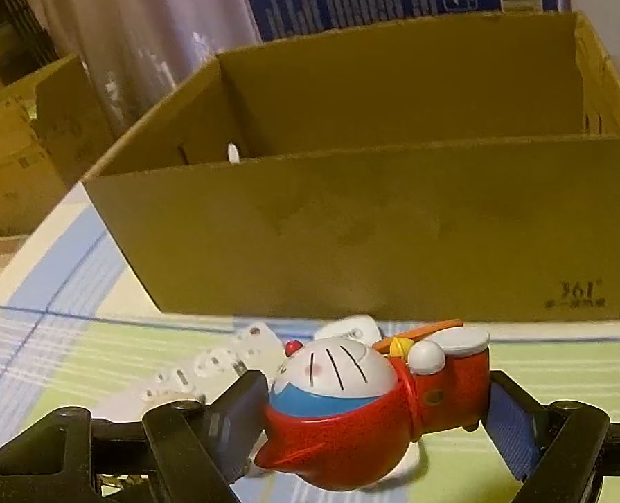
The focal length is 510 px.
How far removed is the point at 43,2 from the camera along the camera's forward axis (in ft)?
5.412

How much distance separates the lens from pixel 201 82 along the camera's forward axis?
0.447 m

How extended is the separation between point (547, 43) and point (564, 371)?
265 mm

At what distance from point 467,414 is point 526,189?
0.146 meters

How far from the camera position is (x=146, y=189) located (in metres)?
0.309

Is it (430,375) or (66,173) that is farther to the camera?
(66,173)

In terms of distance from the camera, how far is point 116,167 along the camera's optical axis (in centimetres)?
35.1

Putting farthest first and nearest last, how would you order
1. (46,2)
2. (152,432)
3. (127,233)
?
(46,2) → (127,233) → (152,432)

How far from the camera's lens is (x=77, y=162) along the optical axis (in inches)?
48.55

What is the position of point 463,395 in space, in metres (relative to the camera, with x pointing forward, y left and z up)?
(0.121, -0.037, -0.036)

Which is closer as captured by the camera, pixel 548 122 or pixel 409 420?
pixel 409 420

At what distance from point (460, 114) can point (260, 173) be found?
242 millimetres

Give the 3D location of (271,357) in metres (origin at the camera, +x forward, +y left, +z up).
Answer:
(0.329, 0.025, -0.068)

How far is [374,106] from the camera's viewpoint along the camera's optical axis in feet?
1.501

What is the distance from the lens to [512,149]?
22.0 cm

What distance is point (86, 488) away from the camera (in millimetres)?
64

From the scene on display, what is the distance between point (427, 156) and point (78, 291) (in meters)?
0.369

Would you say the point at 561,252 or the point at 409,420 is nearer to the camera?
the point at 409,420

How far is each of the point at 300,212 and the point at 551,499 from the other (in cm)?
23.4

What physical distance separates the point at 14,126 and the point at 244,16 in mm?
791

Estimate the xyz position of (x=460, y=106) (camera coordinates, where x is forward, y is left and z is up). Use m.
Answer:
(0.431, -0.130, 0.128)

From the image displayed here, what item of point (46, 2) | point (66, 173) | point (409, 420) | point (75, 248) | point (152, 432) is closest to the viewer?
point (152, 432)

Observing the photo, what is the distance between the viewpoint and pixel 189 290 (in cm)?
37.0
